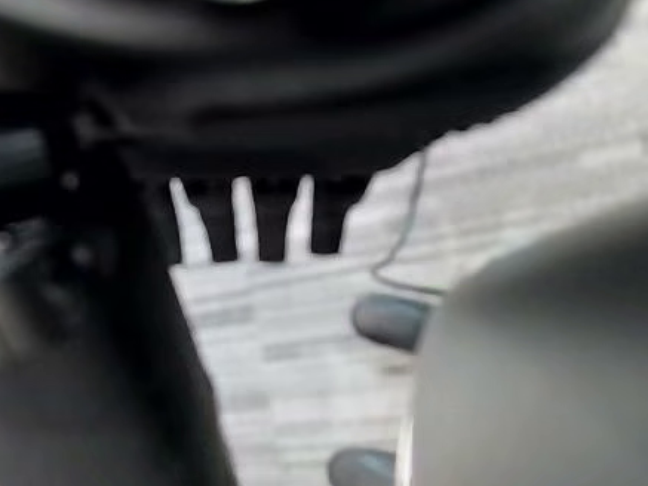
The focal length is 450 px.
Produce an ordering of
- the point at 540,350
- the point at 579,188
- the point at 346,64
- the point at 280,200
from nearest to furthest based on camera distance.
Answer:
the point at 346,64
the point at 280,200
the point at 540,350
the point at 579,188

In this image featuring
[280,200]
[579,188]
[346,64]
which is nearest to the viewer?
[346,64]

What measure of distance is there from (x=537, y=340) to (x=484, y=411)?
4.5cm

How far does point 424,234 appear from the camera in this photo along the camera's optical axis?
597 mm

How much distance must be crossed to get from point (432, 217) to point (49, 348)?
1.870 ft

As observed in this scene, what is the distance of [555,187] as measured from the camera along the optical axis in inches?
23.04

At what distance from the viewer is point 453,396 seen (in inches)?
5.39

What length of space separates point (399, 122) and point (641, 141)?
2.092 ft

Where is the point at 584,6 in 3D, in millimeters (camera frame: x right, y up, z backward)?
(29, 27, -56)

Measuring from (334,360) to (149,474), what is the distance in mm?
551

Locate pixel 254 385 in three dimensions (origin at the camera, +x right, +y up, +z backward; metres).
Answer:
(-0.101, -0.205, -0.622)

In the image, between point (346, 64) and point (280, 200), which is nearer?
point (346, 64)

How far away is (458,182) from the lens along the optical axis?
595 millimetres

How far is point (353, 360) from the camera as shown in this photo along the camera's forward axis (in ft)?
1.976

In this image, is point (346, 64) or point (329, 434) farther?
point (329, 434)

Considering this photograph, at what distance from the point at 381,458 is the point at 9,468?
1.679 feet

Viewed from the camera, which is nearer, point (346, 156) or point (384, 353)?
point (346, 156)

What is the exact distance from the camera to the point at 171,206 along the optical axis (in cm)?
13.1

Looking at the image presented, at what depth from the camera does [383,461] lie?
1.672ft

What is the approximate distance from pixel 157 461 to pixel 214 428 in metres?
0.014

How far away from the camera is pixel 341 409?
1.979ft

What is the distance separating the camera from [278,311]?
24.39 inches

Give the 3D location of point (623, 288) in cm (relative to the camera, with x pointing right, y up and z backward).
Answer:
(9.5, -1.5, -15.7)
